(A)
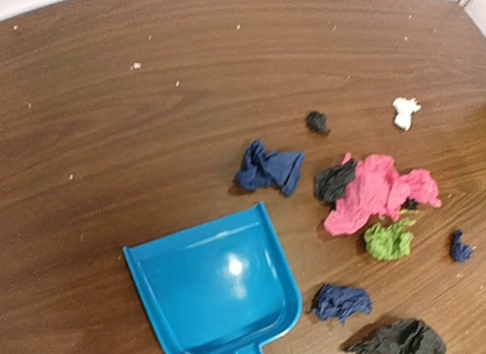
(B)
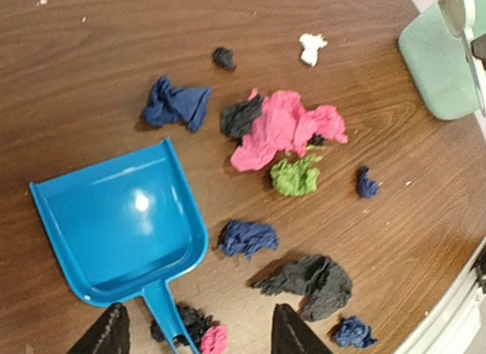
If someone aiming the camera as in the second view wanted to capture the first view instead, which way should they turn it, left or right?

left

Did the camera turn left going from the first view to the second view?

no

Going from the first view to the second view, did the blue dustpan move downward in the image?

no

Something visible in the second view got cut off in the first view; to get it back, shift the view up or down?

down

